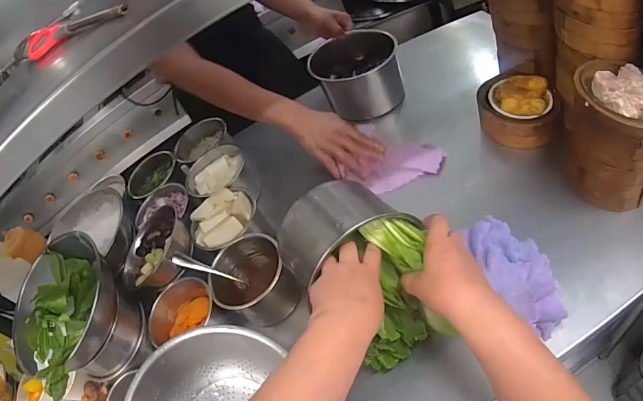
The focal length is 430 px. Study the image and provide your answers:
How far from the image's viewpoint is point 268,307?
602 mm

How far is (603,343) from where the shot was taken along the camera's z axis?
3.382 ft

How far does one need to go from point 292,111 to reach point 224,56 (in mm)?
336

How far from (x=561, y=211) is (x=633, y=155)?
187 millimetres

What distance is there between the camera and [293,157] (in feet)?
2.855

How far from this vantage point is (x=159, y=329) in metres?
0.620

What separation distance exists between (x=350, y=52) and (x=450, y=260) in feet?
1.962

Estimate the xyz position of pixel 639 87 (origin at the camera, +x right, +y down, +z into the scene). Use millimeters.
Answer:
(426, -182, 445)

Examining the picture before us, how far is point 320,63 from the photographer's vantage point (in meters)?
0.833

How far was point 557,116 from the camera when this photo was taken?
2.076ft

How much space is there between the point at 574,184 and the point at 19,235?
3.185ft

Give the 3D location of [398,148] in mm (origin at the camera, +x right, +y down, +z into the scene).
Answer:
(135, -95, 738)

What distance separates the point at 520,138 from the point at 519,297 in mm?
283

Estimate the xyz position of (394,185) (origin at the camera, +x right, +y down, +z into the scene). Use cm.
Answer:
(12.2, -2.7, 71.3)

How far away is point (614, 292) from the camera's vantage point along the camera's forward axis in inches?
17.69

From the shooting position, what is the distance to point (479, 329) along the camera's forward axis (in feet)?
1.182

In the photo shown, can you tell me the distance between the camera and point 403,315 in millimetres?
489

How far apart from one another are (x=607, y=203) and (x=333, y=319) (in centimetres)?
46.9
